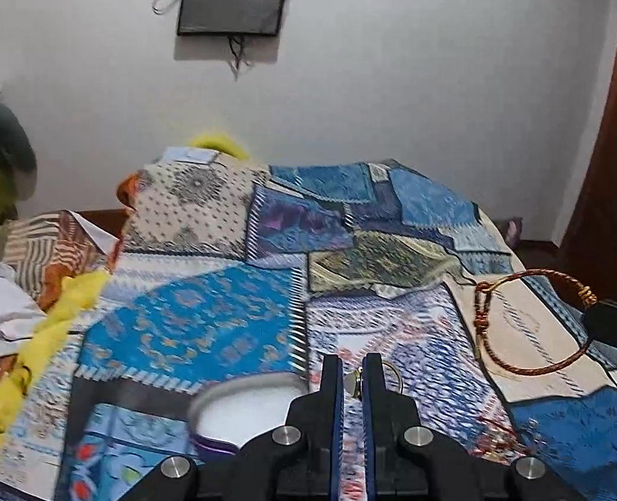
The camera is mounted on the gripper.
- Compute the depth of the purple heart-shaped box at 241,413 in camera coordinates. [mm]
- About 248 mm from the camera.
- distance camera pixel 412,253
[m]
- Pixel 412,253 sits about 0.567 m away.
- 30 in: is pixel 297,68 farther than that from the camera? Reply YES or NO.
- YES
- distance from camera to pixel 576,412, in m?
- Close to 0.221 m.
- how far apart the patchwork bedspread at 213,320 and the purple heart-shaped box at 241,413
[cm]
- It's about 13.0 cm.
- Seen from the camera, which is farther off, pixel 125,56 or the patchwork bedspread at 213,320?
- Pixel 125,56 sits farther back.
